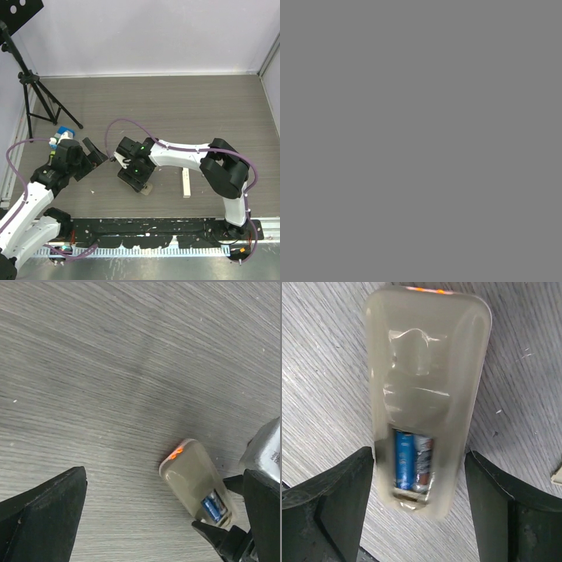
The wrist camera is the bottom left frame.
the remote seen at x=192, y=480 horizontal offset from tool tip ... 2.7 centimeters to the right
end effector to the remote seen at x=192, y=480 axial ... 6.8 centimeters
